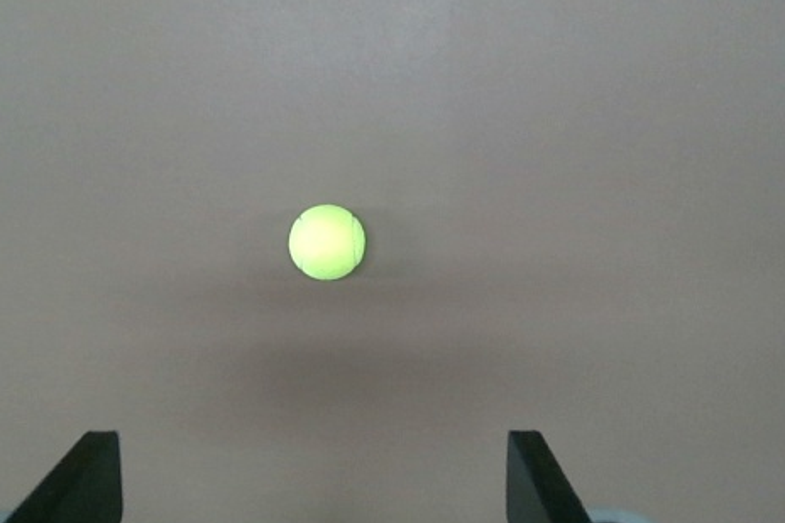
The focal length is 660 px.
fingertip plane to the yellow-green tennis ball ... 39.7 centimetres
